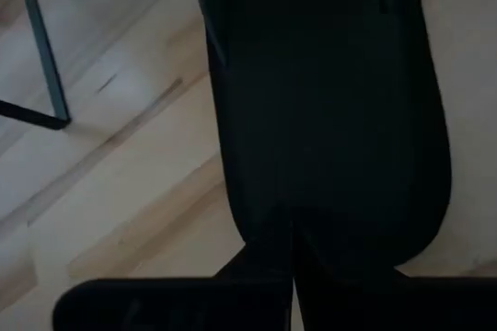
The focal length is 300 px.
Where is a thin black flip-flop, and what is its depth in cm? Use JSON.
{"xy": [334, 134], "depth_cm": 12.0}
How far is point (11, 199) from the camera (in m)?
0.22
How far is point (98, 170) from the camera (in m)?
0.18
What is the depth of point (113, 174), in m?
0.18
